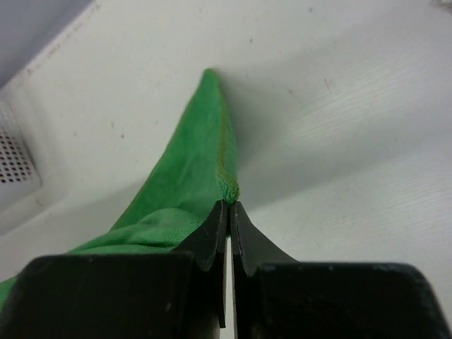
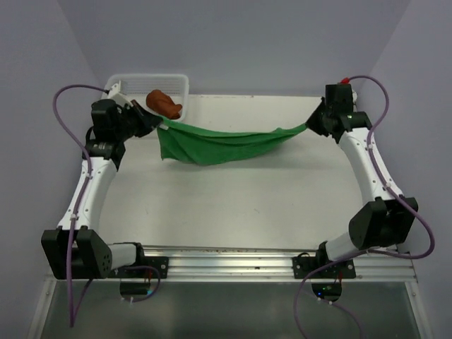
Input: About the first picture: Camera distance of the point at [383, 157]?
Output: 31 cm
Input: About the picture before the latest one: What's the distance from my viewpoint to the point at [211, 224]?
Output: 11 cm
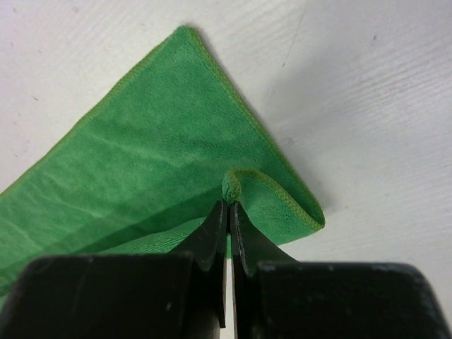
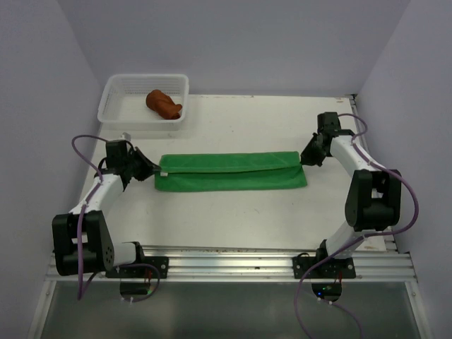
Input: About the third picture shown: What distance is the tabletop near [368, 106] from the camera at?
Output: 17 cm
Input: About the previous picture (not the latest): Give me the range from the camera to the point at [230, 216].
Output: 12 cm
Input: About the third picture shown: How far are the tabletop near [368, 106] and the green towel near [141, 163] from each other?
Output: 18 cm
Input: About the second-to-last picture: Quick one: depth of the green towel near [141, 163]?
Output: 24 cm
